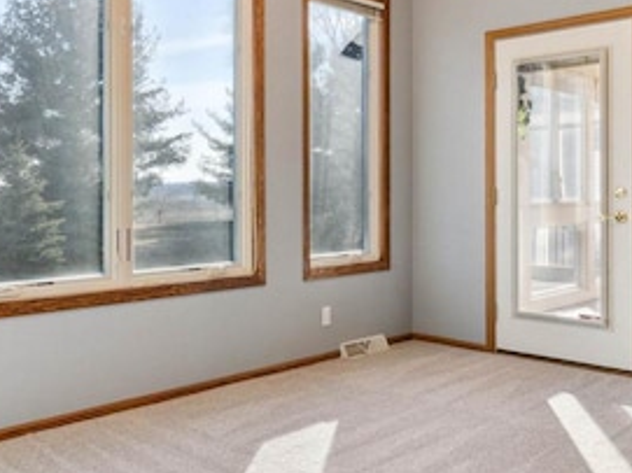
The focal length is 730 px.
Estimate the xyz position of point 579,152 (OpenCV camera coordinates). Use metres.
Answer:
(1.60, -0.54, 4.91)

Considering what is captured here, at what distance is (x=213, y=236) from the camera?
4.18 meters

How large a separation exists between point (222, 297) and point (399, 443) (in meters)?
1.30

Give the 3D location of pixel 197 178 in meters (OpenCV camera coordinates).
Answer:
(-0.68, -0.33, 4.05)

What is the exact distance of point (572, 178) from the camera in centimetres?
494

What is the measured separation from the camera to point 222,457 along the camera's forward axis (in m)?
3.06

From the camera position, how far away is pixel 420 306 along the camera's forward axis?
221 inches

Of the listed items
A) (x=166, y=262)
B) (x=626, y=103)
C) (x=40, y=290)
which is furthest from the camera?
(x=626, y=103)

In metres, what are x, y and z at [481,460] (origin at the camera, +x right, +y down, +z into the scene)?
(0.65, 0.92, 3.24)

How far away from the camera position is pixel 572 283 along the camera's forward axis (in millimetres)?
4979

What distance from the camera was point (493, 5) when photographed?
5.14m

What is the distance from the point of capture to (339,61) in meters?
5.00

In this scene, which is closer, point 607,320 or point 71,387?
point 71,387

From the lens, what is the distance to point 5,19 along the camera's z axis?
10.1 ft

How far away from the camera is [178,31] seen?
3.89m

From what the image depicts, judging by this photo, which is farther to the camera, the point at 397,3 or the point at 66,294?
the point at 397,3

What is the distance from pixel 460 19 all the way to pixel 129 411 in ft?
11.5

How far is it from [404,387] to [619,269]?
1545mm

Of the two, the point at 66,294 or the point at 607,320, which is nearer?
the point at 66,294

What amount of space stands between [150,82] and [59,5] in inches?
25.1

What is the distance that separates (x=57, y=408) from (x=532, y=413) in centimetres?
234

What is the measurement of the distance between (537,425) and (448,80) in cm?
259

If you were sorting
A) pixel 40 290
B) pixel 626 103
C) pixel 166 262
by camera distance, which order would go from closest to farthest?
pixel 40 290 → pixel 166 262 → pixel 626 103
